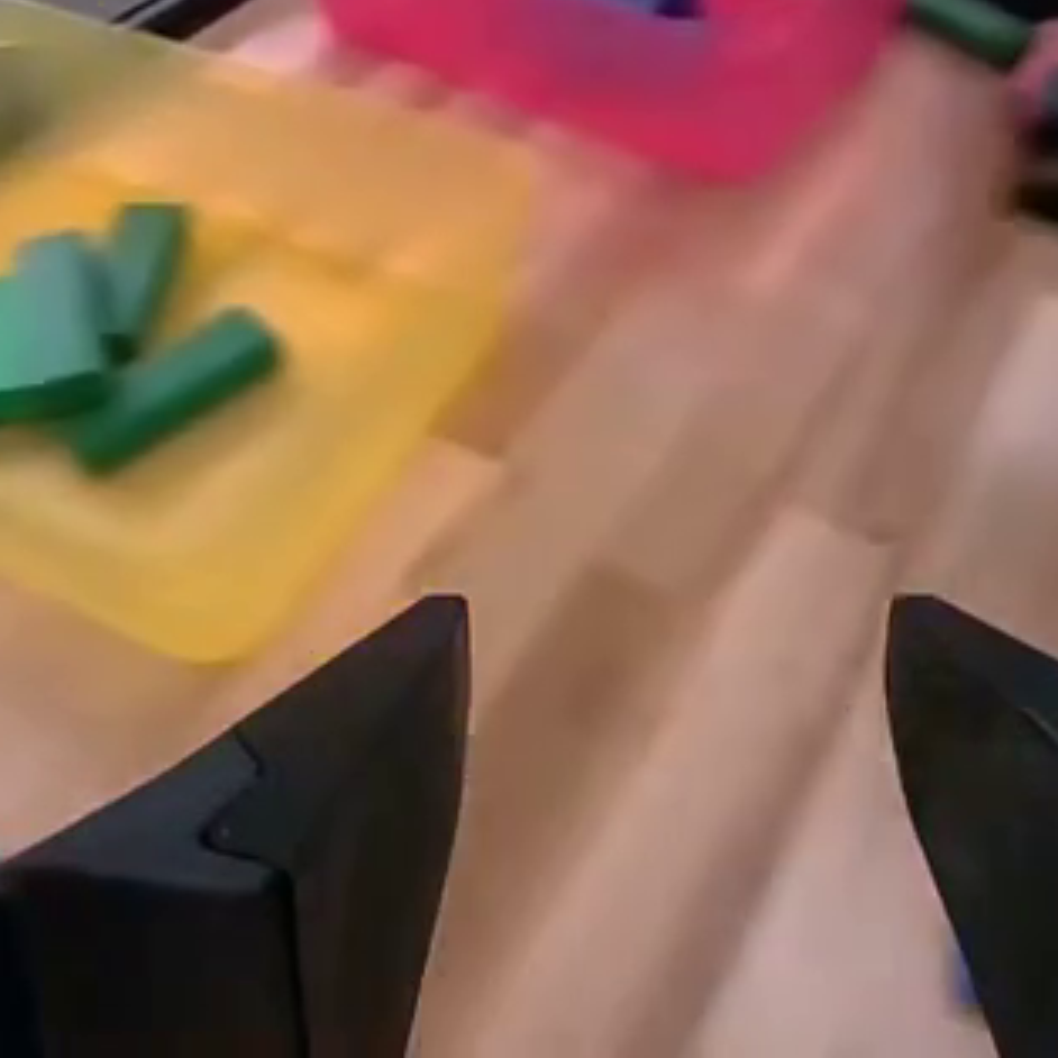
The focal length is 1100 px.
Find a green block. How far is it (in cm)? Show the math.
Pixel: (220, 362)
Endpoints: (75, 447), (267, 329)
Size in the image = √((267 − 75)² + (447 − 329)²) = 225 px
Real size ≈ 7.2 cm
Distance = focal length × real size ÷ size in the image = 1100 × 7.2 ÷ 225 = 35.2 cm
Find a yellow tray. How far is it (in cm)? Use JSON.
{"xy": [11, 116], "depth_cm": 44.8}
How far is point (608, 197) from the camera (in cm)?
45.0
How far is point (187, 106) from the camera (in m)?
0.42
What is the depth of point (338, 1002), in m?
0.07
